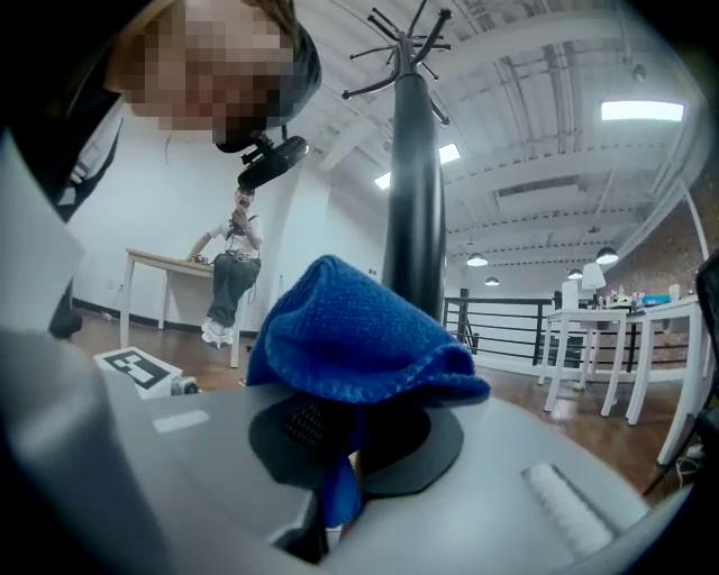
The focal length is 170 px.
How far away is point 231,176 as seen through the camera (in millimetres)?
1673

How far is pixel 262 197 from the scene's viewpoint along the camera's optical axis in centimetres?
199.0

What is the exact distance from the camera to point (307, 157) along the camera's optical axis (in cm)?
224.0

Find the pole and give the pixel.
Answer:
[413, 213]

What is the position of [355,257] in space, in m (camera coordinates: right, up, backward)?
(-0.143, 0.518, -3.178)

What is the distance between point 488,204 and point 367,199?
103.00 inches

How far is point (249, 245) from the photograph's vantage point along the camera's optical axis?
1.357 meters

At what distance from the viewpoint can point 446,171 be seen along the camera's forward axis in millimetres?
2378

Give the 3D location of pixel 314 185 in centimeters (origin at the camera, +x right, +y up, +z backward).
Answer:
(-76.7, 154.9, -236.8)

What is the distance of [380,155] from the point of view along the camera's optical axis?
2321 mm

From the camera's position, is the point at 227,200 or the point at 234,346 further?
the point at 227,200

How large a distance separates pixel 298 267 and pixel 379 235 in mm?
1988

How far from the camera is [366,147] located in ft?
7.190

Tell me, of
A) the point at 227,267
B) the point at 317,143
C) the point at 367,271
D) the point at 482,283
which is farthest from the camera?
the point at 482,283

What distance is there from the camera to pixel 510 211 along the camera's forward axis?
245.7 centimetres

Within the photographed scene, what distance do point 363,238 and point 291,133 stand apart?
7.285 feet

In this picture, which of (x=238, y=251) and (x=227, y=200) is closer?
(x=238, y=251)

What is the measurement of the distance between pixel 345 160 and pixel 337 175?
343mm
